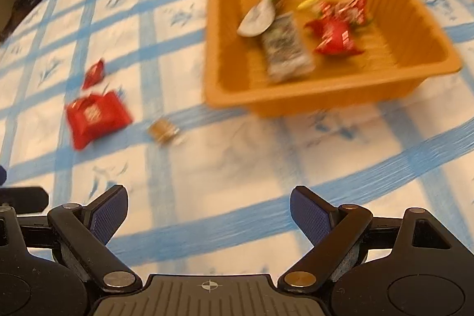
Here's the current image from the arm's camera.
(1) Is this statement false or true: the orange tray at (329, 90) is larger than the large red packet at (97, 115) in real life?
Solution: true
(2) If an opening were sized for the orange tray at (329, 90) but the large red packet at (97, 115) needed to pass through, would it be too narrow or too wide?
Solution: too wide
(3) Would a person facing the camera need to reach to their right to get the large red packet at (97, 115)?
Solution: yes
